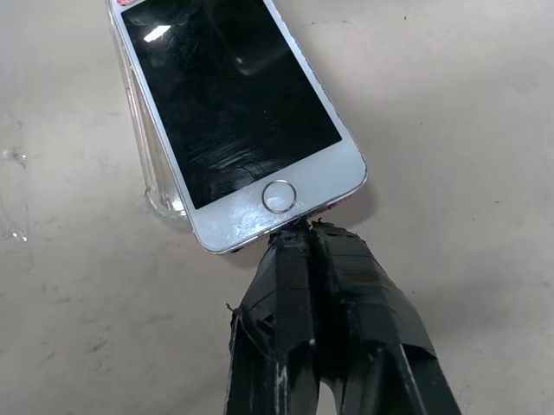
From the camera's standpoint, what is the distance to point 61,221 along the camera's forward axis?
0.12m

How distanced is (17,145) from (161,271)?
0.08 meters

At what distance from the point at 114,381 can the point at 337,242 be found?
0.284 feet

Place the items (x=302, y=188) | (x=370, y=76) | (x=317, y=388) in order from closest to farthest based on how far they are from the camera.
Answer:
(x=317, y=388) < (x=302, y=188) < (x=370, y=76)

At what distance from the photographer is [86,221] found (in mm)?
123

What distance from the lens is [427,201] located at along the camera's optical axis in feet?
0.38

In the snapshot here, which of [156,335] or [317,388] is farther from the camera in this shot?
[156,335]

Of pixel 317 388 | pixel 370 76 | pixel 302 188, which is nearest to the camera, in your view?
pixel 317 388

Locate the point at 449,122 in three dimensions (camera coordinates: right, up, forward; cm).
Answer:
(6.5, 3.1, 12.4)

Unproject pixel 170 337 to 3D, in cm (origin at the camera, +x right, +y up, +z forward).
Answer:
(-3.4, -4.3, 11.1)

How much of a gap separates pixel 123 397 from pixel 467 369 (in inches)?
4.21

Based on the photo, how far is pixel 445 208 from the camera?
115 millimetres

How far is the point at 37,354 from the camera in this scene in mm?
112

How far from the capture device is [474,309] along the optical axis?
0.348ft

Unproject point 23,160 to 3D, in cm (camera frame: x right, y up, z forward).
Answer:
(-9.5, 1.8, 12.9)

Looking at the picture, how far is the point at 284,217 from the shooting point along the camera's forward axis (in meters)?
0.10

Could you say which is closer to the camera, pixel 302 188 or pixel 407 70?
pixel 302 188

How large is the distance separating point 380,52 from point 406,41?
1.2 centimetres

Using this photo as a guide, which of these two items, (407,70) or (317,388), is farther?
(407,70)

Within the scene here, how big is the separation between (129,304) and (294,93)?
89 mm

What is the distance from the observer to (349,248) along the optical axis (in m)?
0.08

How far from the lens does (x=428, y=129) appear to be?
124mm

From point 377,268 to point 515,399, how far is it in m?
0.07
